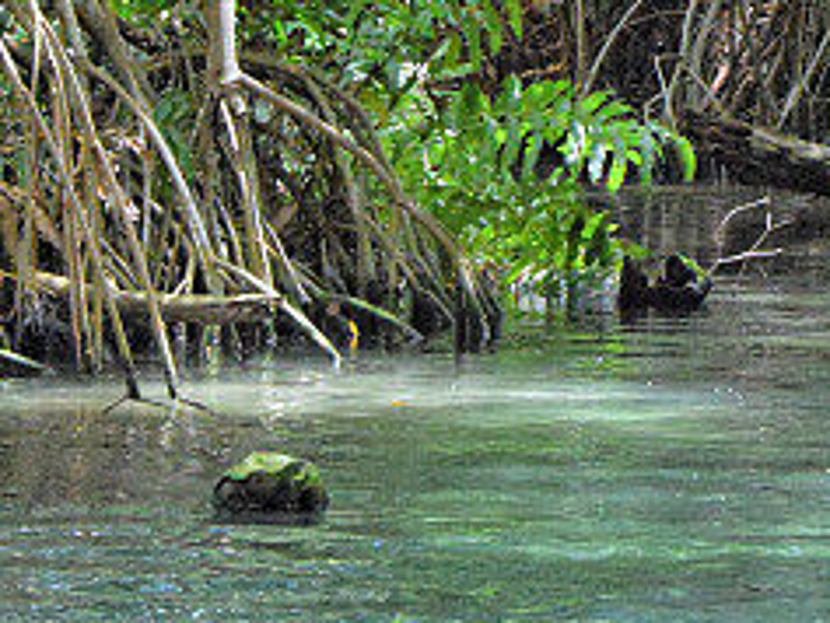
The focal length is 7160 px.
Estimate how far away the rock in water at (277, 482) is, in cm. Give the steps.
Endpoints: (211, 491), (328, 495)
Physical span ~ 21.0 cm
Span in the image = sqrt((328 - 211)**2 + (495 - 491)**2) = 117 px
Distance from the camera = focal length * physical span / span in the image = 7160 * 21.0 / 117 = 1285.1 cm
